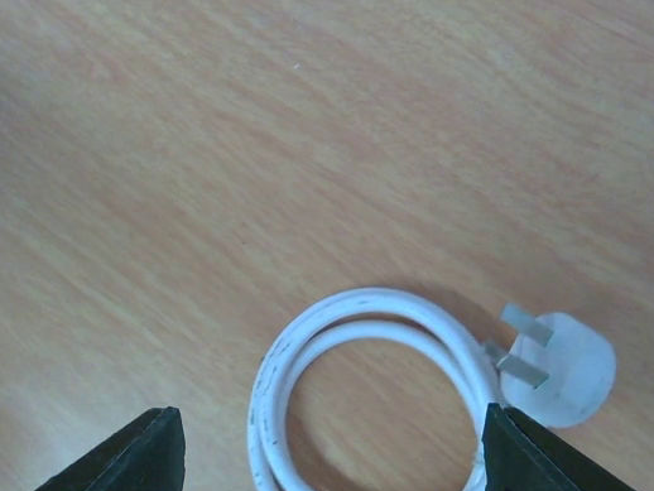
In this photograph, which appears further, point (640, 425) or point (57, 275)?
point (57, 275)

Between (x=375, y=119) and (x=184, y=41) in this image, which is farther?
(x=184, y=41)

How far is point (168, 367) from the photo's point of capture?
0.694ft

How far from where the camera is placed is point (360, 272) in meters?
0.21

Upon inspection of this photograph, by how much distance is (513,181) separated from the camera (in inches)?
8.05

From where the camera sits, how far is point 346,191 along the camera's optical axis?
0.21 m

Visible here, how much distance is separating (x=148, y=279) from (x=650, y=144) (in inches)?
8.62

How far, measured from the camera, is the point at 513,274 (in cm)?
19.6

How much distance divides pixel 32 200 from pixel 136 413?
117mm

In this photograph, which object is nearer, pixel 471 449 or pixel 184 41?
pixel 471 449

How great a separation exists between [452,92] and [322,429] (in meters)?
0.15

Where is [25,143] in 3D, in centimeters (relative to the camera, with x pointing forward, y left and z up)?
(24.9, 15.1, 5.1)

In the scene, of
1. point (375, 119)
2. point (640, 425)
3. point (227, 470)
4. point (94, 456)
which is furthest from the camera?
point (375, 119)

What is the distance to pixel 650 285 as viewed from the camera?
187 millimetres

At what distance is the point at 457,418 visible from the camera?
7.40 inches

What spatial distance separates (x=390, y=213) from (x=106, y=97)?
0.502 feet

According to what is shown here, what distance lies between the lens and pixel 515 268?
7.74 inches

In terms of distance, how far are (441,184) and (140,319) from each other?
0.469 feet

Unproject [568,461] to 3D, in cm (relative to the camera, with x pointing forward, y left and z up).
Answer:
(6.8, -3.4, -3.0)

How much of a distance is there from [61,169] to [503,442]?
236 mm

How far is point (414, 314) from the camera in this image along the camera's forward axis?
0.612 feet

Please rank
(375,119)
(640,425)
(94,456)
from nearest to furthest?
(94,456)
(640,425)
(375,119)

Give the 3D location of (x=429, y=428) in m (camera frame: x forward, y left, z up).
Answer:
(0.189, -0.040, -0.071)
